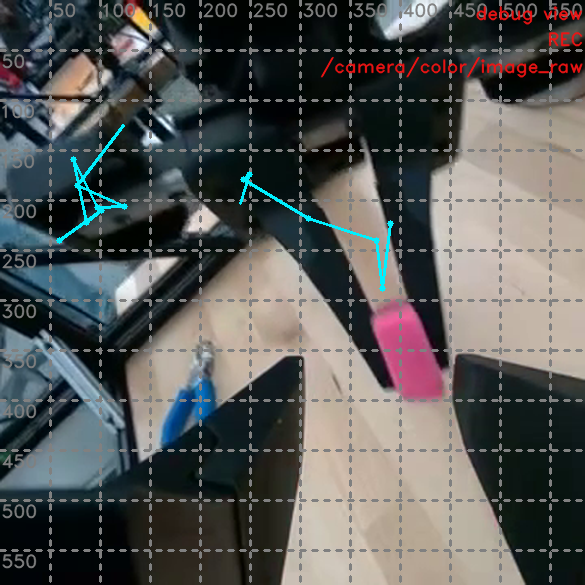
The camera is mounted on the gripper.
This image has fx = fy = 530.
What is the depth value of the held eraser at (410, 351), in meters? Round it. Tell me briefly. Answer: About 0.14 m from the camera.
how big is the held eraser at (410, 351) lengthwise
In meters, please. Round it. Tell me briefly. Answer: About 0.03 m, I think.
